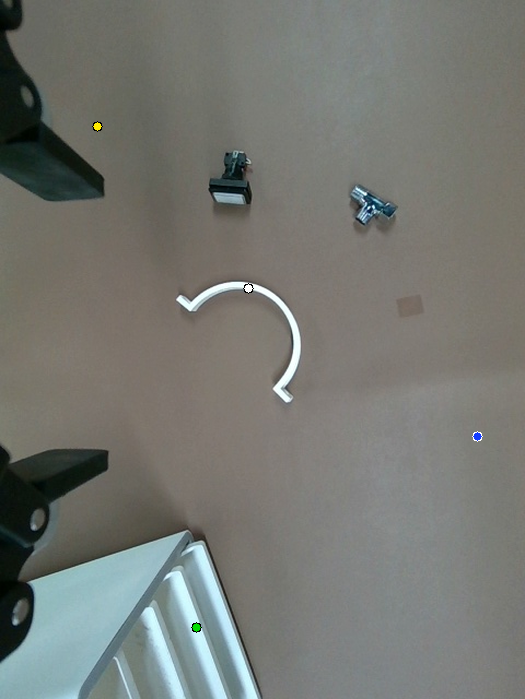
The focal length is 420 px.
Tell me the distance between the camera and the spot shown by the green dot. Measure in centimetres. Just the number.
50.5
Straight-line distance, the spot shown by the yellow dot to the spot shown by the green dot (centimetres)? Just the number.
66.2
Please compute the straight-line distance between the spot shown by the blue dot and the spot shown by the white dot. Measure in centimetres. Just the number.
34.1
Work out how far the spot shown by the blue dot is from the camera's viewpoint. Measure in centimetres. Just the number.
52.4
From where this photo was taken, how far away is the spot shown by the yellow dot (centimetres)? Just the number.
57.7
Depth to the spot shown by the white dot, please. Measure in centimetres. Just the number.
54.7
